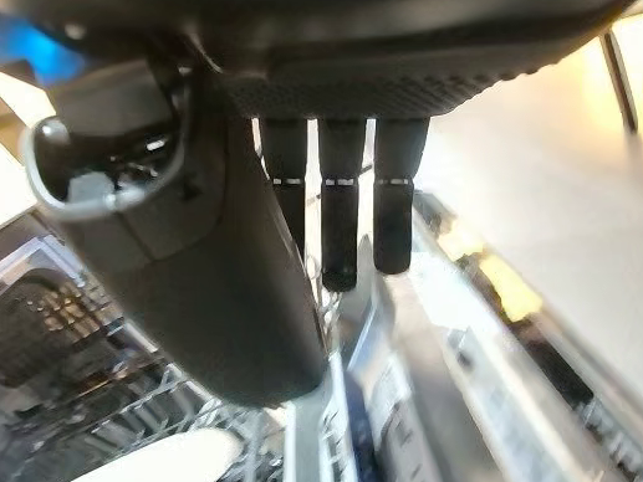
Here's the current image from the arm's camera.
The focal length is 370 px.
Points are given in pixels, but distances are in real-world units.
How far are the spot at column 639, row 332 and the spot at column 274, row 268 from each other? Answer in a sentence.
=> I get 10.1 inches.
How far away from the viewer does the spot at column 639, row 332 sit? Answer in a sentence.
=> I'd say 9.0 inches.
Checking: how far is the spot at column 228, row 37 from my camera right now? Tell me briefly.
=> Estimated at 1.9 inches.
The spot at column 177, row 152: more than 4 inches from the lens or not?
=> No
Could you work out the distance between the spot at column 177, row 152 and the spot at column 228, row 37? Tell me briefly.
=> Estimated: 0.6 inches.
